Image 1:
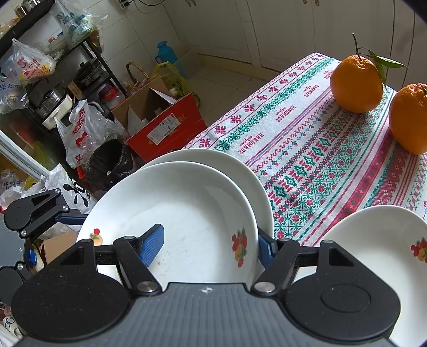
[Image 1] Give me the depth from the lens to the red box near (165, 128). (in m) 0.723
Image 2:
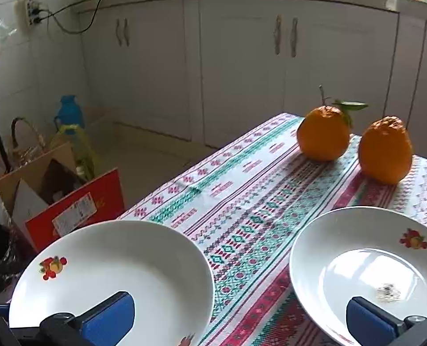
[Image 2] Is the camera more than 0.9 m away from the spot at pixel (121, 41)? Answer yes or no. yes
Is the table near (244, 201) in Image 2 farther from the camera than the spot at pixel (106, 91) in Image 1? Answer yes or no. no
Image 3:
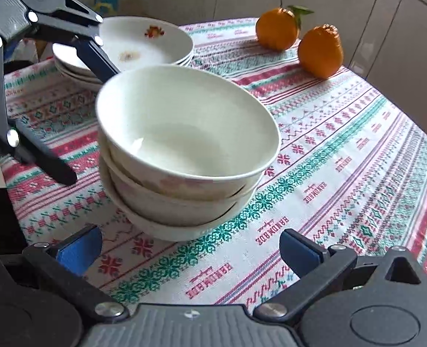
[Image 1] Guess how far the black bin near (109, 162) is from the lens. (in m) 0.915
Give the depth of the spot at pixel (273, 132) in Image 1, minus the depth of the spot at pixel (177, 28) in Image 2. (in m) -1.060
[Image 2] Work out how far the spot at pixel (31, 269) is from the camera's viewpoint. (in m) 0.267
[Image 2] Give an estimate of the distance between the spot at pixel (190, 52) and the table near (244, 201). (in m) 1.079
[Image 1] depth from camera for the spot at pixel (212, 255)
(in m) 0.149
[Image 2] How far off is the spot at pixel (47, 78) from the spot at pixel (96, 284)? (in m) 1.646
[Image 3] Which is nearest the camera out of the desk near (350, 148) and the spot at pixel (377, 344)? spot at pixel (377, 344)
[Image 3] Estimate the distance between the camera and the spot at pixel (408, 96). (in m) 0.821
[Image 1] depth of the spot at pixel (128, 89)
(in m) 1.083
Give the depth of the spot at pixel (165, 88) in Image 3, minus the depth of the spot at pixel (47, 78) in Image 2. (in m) -1.388
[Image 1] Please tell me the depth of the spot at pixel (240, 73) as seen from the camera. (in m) 1.250
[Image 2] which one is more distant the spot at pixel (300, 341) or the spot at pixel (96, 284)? spot at pixel (96, 284)
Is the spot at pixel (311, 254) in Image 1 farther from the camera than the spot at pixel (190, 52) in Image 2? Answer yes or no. no
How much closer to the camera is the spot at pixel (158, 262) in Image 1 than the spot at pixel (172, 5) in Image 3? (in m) 1.276
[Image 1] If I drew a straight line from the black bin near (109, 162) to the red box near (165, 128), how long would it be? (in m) 0.398
